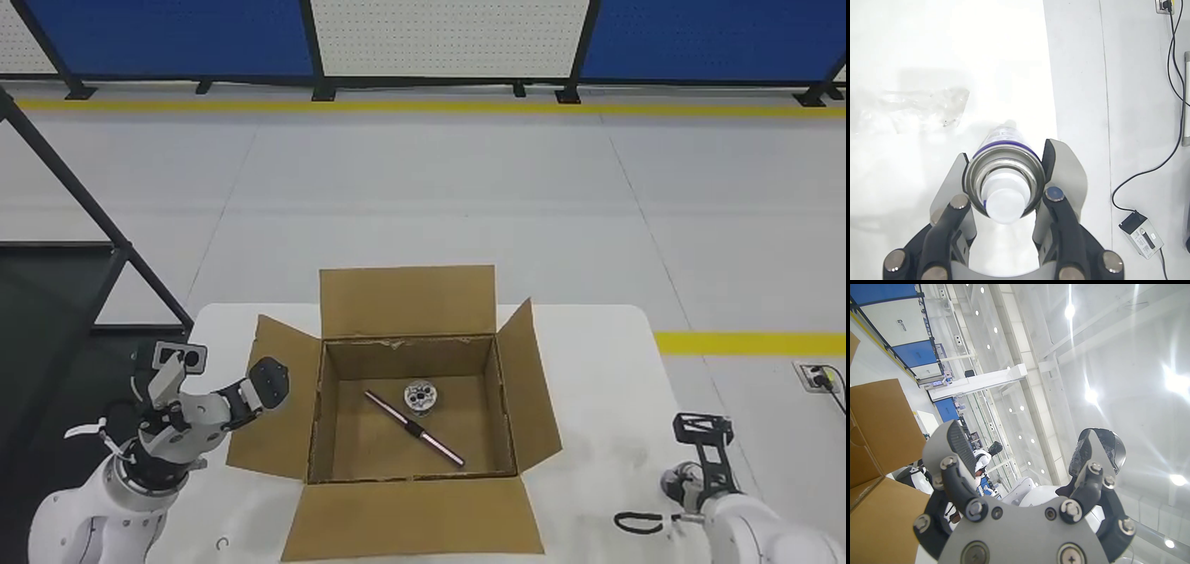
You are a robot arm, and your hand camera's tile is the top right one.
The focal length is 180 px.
How far away does the table near (887, 20) sit from the point where this was shot (m)? Reply in plain English.
=> The depth is 0.156 m.
Need depth of pixel (996, 0) from the camera. Give it in m. Reply in plain English.
=> Estimated at 0.173 m.
Is pixel (1100, 94) more distant from the camera than 1 m? True or false?
=> False
Could you estimate how far pixel (975, 21) is from the camera (m)? Reply in plain English.
=> Roughly 0.172 m from the viewpoint.
From the camera, how far is pixel (1046, 277) (m)? Reply in plain English.
=> Depth: 0.060 m.
